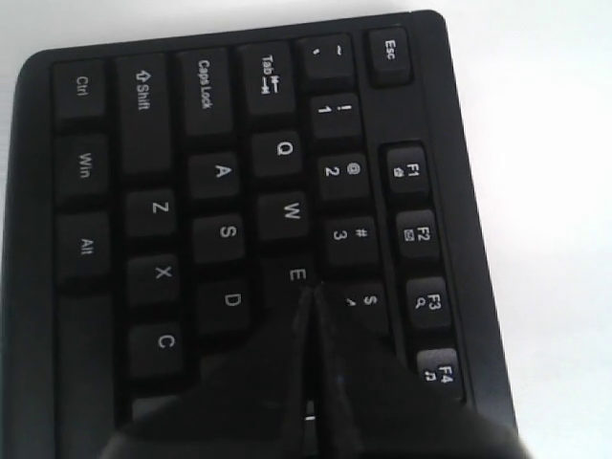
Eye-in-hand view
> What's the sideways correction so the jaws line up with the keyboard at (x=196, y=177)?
The arm's lateral step to align the jaws with the keyboard at (x=196, y=177) is 0.033 meters left.
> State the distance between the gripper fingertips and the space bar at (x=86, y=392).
The distance separating the space bar at (x=86, y=392) from the fingertips is 0.063 meters.
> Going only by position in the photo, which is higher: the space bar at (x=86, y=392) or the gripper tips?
The gripper tips are higher in the photo.
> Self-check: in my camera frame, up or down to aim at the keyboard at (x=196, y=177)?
In image space, the end effector points at the keyboard at (x=196, y=177) after moving up.
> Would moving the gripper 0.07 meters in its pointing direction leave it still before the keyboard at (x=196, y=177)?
No
